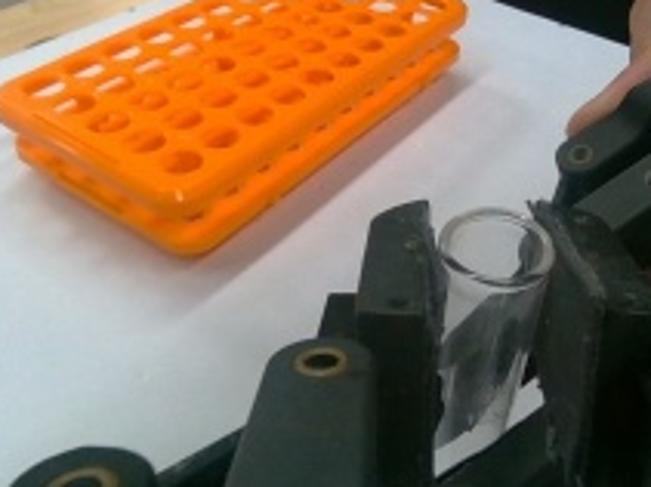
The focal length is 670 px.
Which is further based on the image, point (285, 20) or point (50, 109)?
point (285, 20)

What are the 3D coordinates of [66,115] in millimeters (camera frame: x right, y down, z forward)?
(-112, -56, 311)

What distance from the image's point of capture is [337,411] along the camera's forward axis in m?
0.07

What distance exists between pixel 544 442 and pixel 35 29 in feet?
1.70

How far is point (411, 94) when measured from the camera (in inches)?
15.46

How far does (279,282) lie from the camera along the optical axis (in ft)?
1.00

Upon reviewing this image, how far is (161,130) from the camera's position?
304 millimetres

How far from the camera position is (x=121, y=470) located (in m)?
0.06

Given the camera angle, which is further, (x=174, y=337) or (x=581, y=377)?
(x=174, y=337)

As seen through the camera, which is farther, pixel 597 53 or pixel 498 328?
pixel 597 53

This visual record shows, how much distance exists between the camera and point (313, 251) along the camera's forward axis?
31.8cm

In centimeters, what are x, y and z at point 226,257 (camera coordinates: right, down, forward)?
(-4.4, 0.6, 31.5)

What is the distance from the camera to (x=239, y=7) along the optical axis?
0.39 meters

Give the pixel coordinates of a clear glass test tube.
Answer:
(492,297)

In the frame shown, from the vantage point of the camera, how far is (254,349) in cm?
27.7

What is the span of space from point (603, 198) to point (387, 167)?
24.3 cm

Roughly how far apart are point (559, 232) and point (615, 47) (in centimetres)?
43.4
